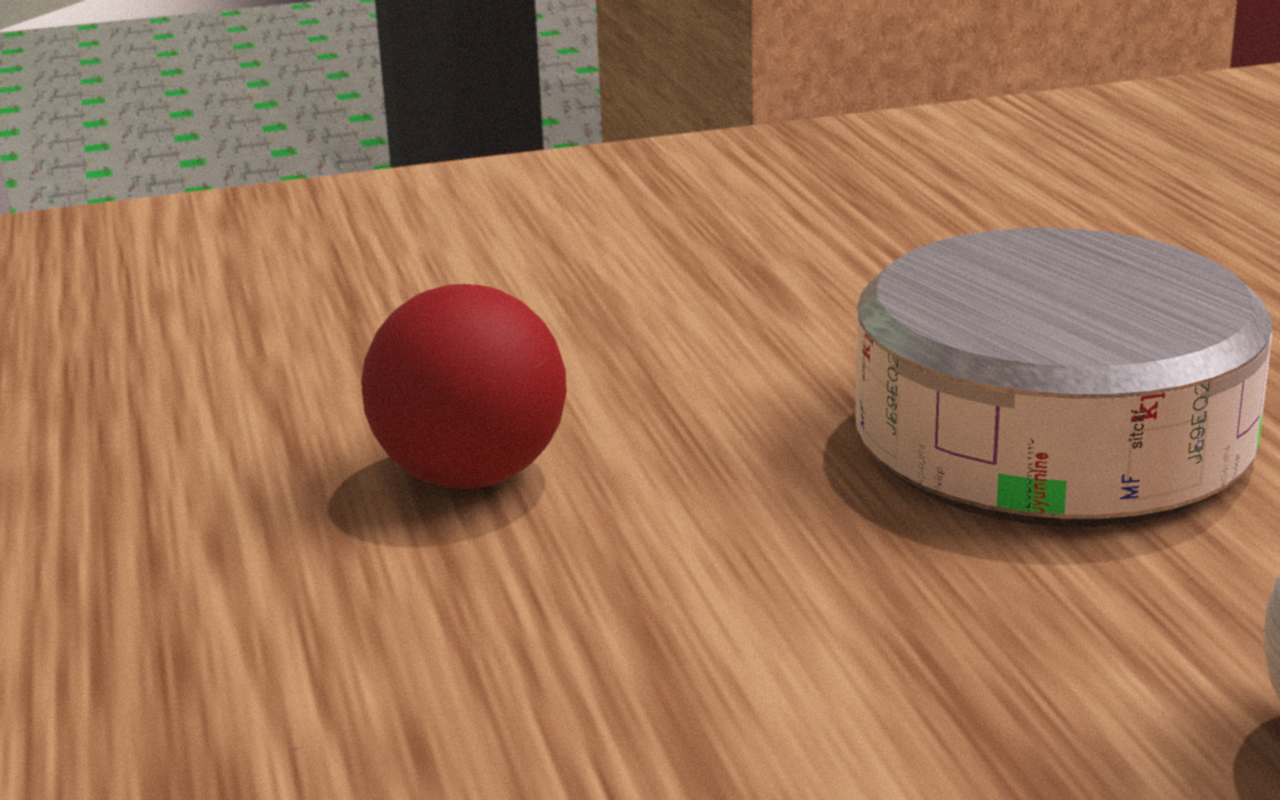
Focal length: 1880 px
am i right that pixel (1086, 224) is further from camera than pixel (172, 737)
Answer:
yes
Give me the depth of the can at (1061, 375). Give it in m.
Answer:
0.359 metres
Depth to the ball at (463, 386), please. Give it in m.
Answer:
0.372 metres
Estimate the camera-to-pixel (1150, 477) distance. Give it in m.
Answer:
0.366 metres
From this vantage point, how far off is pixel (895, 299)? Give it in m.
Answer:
0.393 metres
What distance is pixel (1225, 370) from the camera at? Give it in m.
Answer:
0.364 metres
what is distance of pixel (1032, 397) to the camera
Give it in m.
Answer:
0.360 metres
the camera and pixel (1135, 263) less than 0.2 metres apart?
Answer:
no
